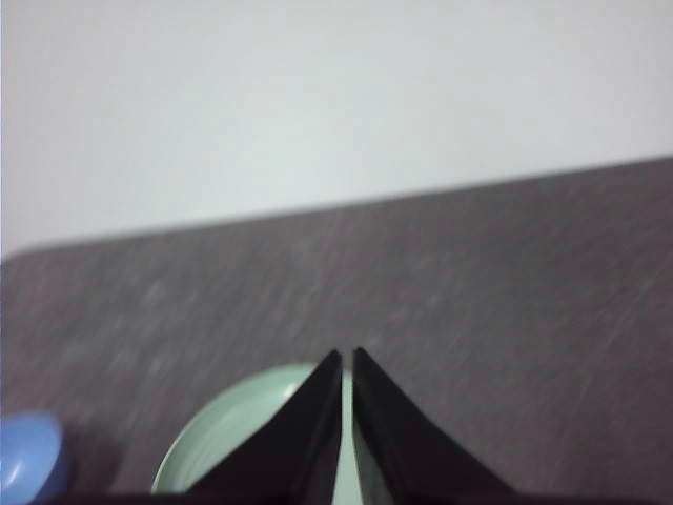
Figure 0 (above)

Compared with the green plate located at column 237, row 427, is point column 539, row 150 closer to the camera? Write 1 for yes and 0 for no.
0
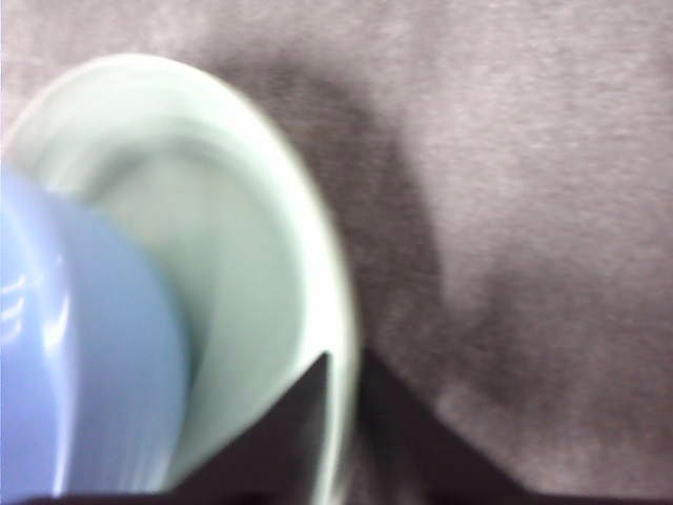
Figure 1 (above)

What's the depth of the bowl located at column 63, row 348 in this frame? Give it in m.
0.106
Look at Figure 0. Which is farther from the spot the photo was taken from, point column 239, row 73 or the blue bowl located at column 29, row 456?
point column 239, row 73
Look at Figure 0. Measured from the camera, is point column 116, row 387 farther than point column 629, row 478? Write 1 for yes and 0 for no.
1
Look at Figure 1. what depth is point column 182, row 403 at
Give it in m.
0.147
